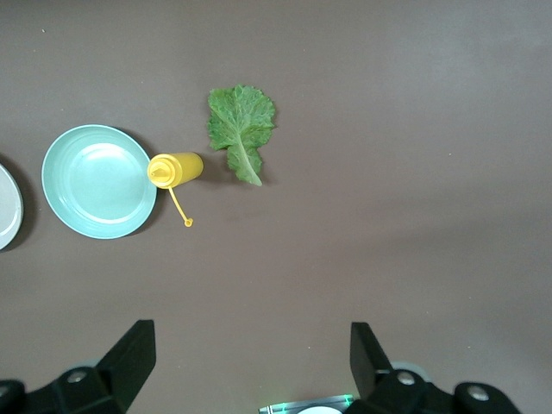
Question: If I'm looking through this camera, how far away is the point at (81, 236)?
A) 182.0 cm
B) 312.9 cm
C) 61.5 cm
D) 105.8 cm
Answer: C)

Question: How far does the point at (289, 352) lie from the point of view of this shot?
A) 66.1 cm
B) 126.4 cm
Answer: A)

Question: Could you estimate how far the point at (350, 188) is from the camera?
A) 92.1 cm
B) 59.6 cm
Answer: B)

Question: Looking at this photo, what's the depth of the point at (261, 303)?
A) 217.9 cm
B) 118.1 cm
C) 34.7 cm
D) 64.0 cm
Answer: D)

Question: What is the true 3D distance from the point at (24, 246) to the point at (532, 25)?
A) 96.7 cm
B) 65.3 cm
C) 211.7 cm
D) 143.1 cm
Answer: A)

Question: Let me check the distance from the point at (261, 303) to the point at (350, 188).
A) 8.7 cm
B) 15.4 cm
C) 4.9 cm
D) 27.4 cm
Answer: D)

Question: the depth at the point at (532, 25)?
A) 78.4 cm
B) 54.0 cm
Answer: B)

